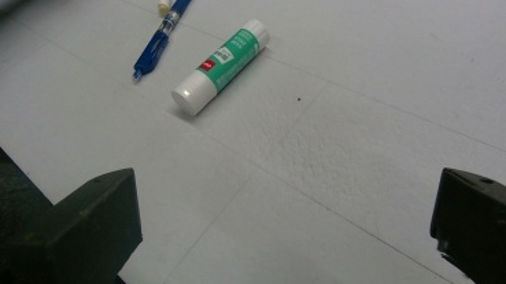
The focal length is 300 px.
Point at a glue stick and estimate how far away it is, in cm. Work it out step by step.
Position in the image: (206, 81)
Edge pixels: (211, 55), (232, 78)
Size in the image = √((232 − 211)² + (78 − 55)²) = 31 px
Physical size ≈ 2.4 cm
Depth = focal length × physical size / size in the image = 300 × 2.4 / 31 = 23.2 cm
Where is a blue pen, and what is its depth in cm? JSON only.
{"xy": [147, 61], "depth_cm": 27.4}
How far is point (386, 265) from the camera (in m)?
0.163
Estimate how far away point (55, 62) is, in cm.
31.3
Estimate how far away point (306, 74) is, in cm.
24.4
